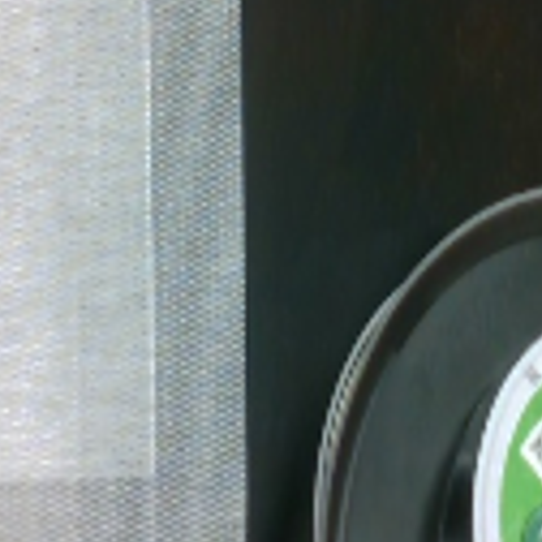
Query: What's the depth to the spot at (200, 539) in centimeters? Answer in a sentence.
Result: The distance from the camera to the spot at (200, 539) is 47.4 centimeters.
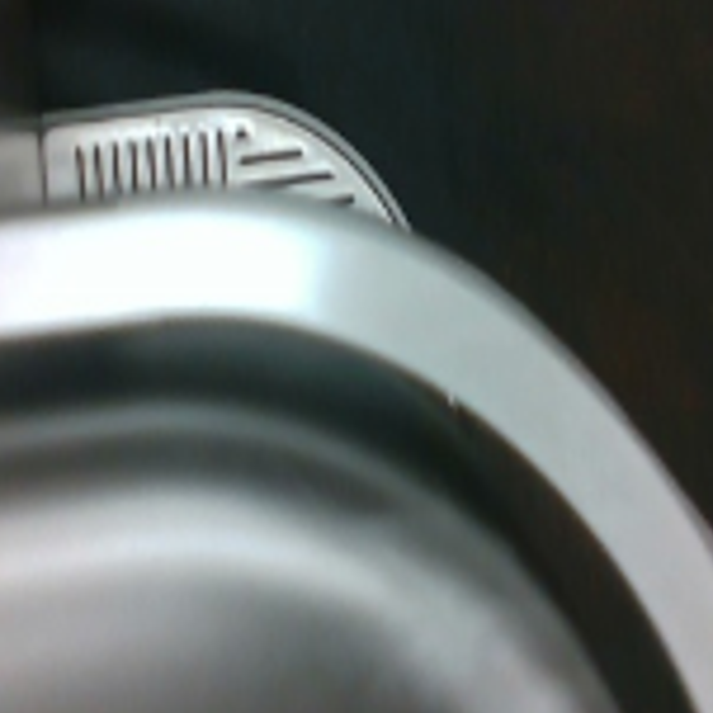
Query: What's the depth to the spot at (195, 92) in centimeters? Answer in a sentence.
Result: The distance from the camera to the spot at (195, 92) is 39.0 centimeters.
